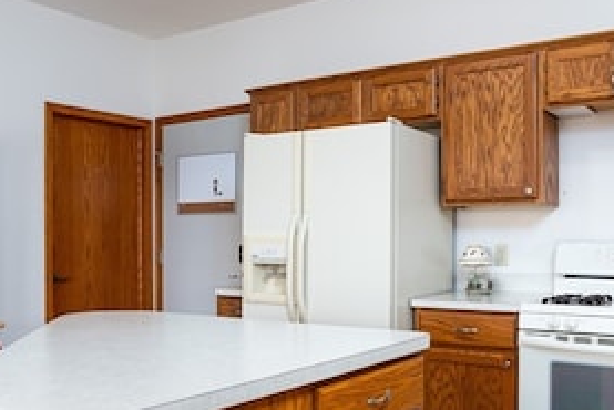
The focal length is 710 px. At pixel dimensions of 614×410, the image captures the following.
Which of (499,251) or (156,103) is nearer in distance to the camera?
(499,251)

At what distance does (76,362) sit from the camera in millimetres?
1647

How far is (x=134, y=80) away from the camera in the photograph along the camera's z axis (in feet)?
17.3

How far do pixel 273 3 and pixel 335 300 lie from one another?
6.86 feet

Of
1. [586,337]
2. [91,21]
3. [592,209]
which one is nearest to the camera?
[586,337]

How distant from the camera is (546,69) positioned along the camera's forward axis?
329cm

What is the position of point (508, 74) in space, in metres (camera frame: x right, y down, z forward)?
(0.97, -0.62, 3.41)

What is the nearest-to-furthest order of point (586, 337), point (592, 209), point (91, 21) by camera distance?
point (586, 337) → point (592, 209) → point (91, 21)

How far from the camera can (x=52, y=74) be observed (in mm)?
4691

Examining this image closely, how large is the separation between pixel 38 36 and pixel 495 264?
3.19 m

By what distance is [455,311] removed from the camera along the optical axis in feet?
10.7

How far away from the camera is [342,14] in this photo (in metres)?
4.41

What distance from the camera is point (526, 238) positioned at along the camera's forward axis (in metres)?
3.65

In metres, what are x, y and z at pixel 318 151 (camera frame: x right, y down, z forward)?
(0.06, -0.27, 3.65)

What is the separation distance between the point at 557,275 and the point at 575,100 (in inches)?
33.8

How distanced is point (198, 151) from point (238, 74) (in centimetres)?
71

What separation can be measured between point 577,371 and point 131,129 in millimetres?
3646

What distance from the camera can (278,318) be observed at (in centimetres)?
379

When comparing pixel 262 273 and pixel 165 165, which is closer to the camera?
pixel 262 273

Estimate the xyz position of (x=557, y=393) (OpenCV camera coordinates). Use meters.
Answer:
(1.06, 0.80, 2.93)

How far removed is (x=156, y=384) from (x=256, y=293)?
251 cm

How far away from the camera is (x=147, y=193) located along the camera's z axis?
531 centimetres
